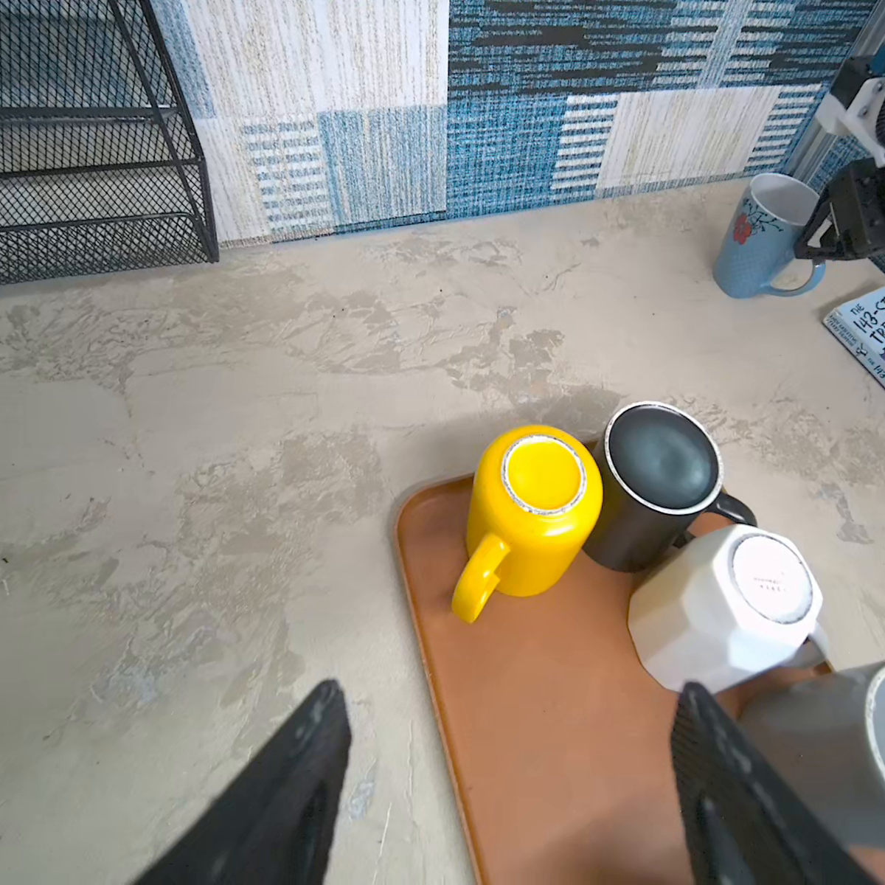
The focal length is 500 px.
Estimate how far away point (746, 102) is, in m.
0.656
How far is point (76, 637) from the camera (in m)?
0.307
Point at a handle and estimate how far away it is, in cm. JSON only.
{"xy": [476, 585], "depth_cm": 28.2}
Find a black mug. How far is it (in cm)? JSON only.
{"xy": [658, 456], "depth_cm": 31.9}
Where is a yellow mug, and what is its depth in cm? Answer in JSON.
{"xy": [535, 505], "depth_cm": 28.5}
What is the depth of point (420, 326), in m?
0.481
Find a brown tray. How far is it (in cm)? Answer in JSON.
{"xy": [554, 714], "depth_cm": 31.9}
